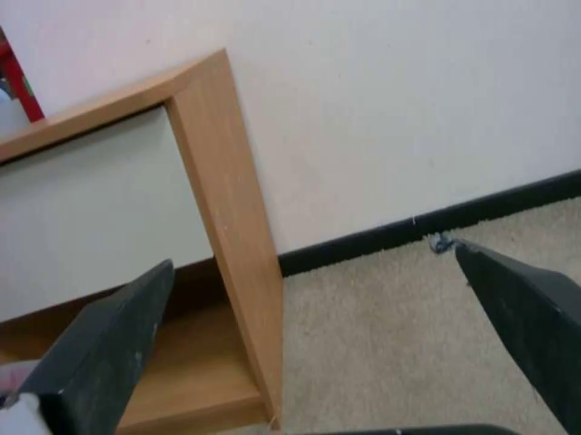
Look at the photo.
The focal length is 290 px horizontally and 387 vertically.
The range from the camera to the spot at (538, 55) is 65.0 centimetres.
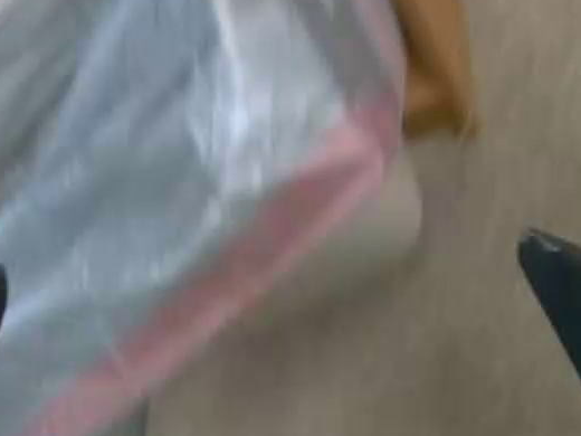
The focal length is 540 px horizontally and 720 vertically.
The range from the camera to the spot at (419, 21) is 49.9 centimetres.
